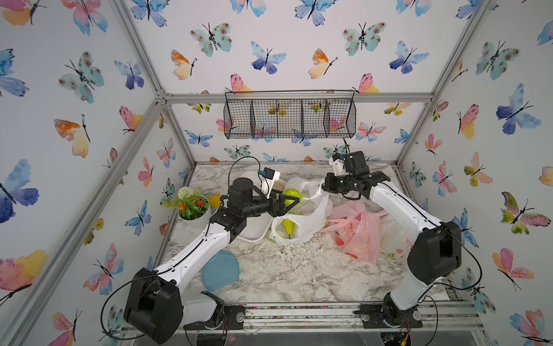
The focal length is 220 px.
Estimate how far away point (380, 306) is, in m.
0.78
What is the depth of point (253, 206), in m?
0.65
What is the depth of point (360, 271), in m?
0.86
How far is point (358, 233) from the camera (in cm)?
81.7
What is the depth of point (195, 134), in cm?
112.6
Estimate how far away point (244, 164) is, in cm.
123.5
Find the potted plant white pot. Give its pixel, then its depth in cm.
(193, 208), 85.4 cm
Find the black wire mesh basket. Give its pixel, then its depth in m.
(242, 115), 1.001 m
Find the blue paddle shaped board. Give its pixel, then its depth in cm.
(228, 268), 86.2 cm
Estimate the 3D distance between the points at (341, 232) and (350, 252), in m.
0.08
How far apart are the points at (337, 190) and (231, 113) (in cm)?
59.4
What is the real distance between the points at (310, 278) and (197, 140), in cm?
88.1
